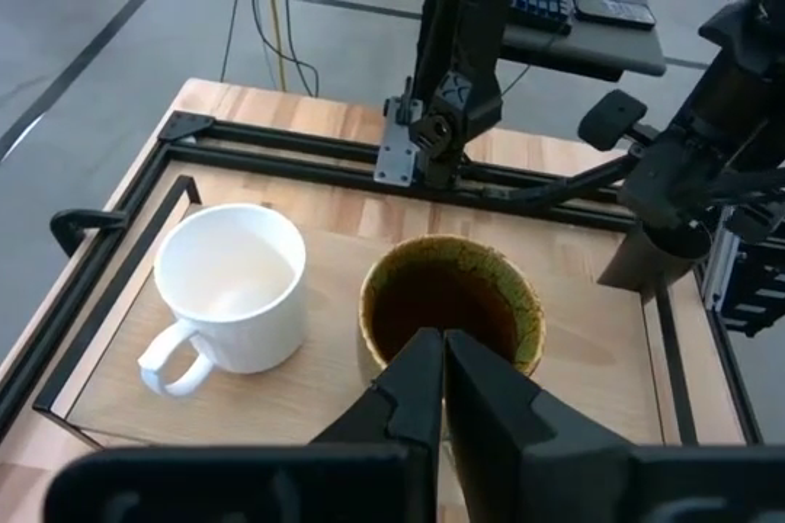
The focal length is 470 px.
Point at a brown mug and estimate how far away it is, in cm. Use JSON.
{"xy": [449, 304], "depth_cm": 30.8}
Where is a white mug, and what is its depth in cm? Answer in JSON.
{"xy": [233, 297], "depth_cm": 27.1}
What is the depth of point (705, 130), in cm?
35.1
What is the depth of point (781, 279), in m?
0.666
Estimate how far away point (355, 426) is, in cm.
6.3
